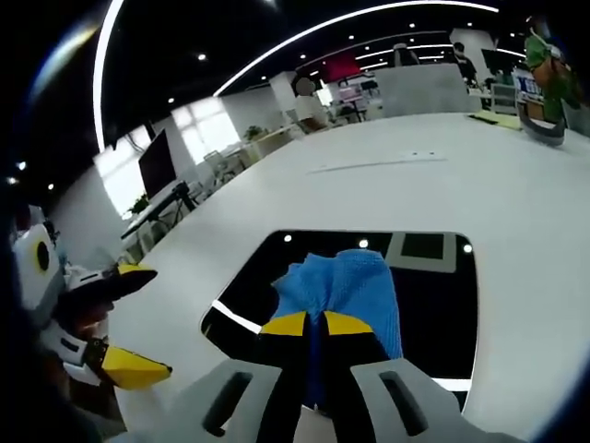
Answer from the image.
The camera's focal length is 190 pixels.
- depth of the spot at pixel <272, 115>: 209 in
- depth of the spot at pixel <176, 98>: 123 in
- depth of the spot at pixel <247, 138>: 146 in
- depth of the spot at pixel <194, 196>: 139 in
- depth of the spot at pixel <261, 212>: 13 in
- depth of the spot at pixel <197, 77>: 113 in
